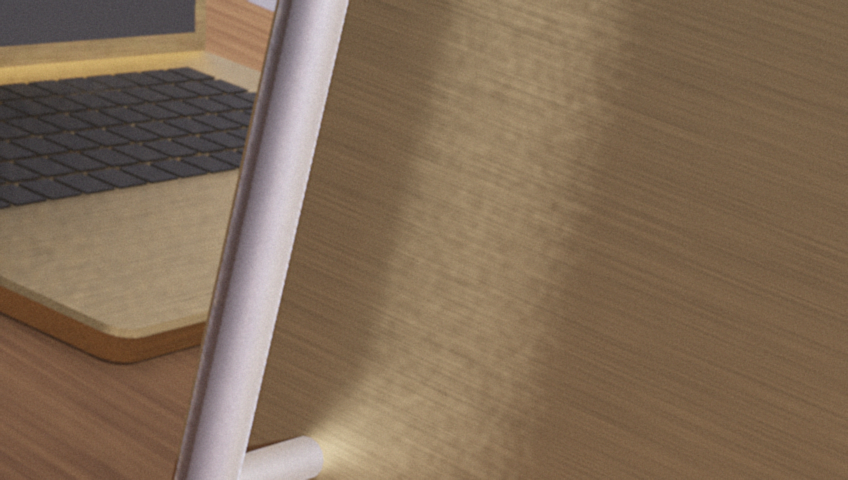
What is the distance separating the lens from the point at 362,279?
40.5 centimetres

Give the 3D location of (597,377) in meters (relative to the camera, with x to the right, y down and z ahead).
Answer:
(0.030, 0.023, 0.380)

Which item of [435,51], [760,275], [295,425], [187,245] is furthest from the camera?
[187,245]

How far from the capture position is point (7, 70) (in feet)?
3.091

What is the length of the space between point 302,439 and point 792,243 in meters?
0.105

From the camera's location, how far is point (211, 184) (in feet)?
2.785

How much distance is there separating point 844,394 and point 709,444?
26 millimetres

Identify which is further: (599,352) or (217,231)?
(217,231)

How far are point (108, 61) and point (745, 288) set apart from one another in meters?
0.672

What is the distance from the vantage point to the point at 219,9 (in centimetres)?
123.1

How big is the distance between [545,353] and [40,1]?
61.7 cm

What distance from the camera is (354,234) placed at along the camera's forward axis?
40.5cm

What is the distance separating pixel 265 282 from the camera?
37.6 centimetres

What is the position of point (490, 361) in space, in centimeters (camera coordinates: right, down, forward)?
(1.2, 2.1, 39.2)

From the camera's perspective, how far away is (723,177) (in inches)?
14.29

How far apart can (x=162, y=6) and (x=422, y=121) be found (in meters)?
0.658

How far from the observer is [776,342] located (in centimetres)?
36.1

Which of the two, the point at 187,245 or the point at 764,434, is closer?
the point at 764,434

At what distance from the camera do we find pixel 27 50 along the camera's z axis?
37.69 inches

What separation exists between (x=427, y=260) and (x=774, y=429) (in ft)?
0.233

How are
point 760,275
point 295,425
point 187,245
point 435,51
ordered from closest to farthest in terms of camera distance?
point 760,275
point 435,51
point 295,425
point 187,245

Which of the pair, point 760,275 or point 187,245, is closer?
point 760,275

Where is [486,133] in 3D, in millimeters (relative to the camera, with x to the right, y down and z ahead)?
(11, -18, 387)
